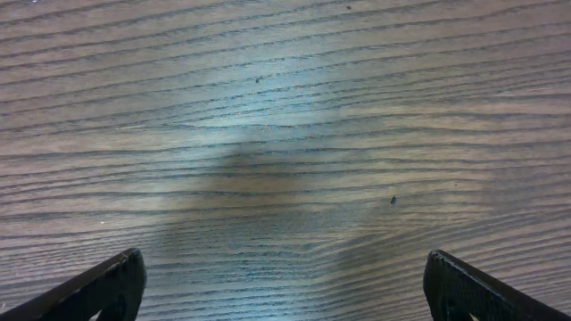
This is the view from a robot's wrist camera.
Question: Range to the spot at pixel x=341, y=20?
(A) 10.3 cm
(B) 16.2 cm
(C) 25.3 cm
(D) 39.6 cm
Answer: (B)

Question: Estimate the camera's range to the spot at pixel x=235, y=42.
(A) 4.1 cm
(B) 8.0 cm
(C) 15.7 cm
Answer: (C)

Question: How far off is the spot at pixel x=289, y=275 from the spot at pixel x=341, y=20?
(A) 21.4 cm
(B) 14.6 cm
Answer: (B)

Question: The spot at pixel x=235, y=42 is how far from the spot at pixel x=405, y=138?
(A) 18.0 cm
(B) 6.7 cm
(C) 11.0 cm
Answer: (C)

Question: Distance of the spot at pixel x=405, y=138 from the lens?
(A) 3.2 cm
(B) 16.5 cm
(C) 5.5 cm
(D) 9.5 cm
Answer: (B)

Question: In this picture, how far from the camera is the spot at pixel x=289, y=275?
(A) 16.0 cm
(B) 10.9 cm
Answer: (A)

